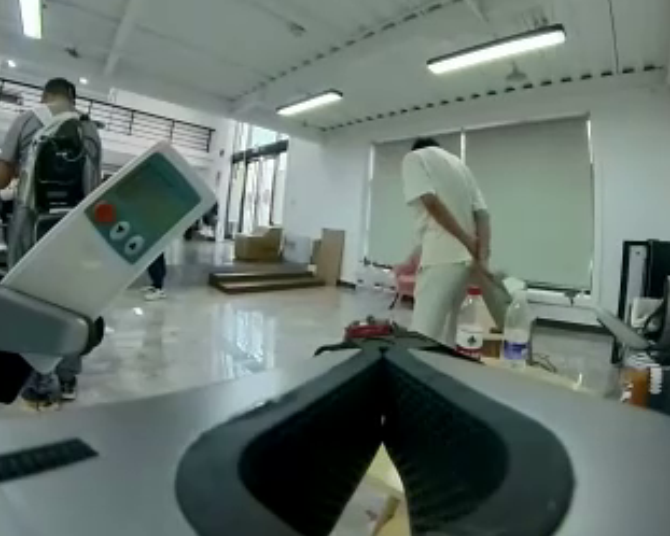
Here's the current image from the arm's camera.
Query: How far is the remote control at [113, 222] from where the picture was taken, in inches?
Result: around 7.6 in
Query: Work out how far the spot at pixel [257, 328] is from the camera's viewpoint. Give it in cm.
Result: around 338.7 cm
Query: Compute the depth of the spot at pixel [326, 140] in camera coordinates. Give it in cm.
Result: around 566.2 cm
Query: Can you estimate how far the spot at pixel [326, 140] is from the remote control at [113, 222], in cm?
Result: around 592.1 cm
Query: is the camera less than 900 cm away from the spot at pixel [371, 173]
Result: yes
